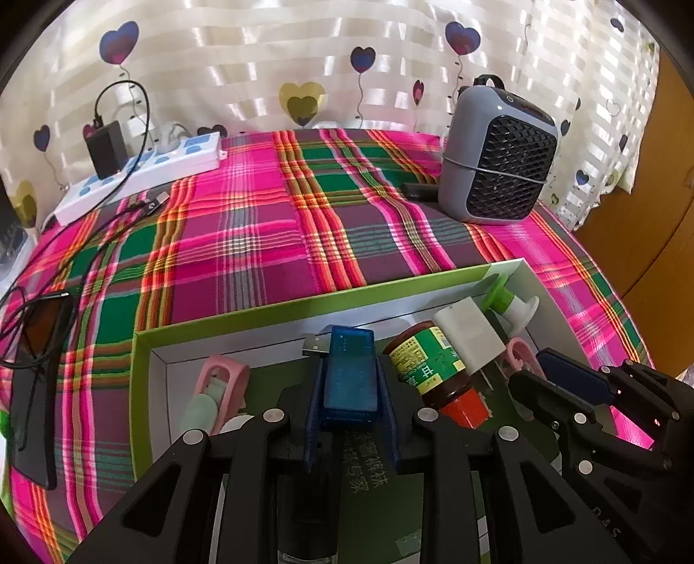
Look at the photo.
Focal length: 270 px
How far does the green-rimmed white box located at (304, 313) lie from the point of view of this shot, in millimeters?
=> Somewhere near 126 mm.
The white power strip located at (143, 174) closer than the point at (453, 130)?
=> no
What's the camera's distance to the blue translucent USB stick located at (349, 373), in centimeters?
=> It's 10.9 cm away.
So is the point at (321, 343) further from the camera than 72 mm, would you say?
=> yes
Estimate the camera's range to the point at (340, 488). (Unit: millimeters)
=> Roughly 90 mm.
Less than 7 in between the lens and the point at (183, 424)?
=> yes
